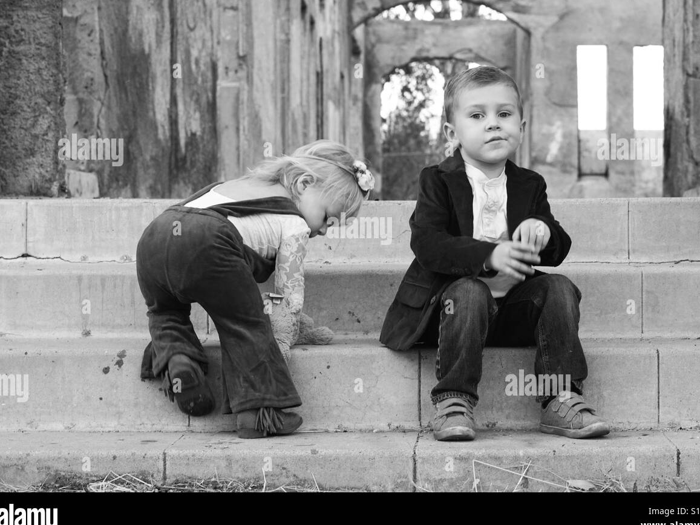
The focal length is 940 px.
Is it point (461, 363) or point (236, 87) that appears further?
point (236, 87)

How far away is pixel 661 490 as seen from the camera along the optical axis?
261 cm

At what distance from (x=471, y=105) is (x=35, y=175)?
3.10 metres

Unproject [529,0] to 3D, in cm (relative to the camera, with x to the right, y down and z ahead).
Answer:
(284, -415, 1493)

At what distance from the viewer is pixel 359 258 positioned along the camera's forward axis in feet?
12.8

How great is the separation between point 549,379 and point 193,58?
5494mm

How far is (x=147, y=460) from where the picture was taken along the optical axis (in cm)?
274

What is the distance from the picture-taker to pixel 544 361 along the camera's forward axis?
2.92 m

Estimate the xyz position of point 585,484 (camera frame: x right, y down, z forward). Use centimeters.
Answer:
(65, 61, 259)

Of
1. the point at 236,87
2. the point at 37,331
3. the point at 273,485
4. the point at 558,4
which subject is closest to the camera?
the point at 273,485

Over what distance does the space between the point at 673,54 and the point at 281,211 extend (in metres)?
4.75

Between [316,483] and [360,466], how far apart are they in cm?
13

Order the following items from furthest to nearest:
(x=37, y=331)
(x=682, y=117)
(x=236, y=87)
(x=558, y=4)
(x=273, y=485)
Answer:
(x=558, y=4)
(x=236, y=87)
(x=682, y=117)
(x=37, y=331)
(x=273, y=485)

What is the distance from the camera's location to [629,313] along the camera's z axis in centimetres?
347

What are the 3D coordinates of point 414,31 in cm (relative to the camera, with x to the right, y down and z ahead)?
(114, -406, 1659)

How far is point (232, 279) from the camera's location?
2873 mm

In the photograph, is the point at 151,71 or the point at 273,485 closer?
the point at 273,485

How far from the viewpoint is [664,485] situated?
8.61 ft

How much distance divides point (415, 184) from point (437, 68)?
4.53m

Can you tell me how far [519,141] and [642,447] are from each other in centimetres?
103

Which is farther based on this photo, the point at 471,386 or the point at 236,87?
the point at 236,87

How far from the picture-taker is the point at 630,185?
15.0m

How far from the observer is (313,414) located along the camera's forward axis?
121 inches
